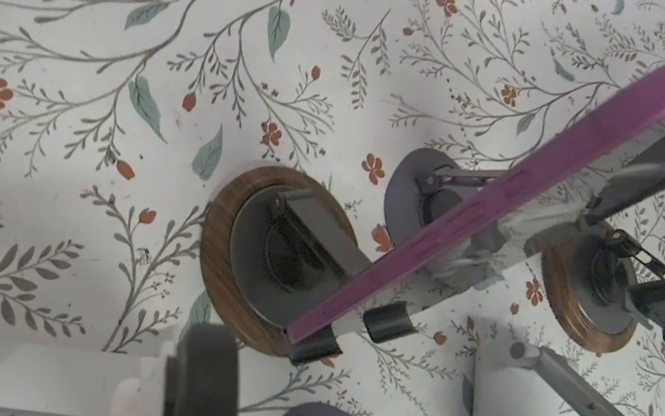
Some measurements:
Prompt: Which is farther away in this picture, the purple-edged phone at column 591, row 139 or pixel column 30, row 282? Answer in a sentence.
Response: Pixel column 30, row 282 is further away.

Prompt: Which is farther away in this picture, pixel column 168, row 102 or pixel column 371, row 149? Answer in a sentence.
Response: Pixel column 371, row 149 is further away.

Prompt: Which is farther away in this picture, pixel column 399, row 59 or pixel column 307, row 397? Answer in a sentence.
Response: Pixel column 399, row 59 is further away.

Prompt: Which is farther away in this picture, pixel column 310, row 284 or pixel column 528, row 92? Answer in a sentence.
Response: Pixel column 528, row 92 is further away.

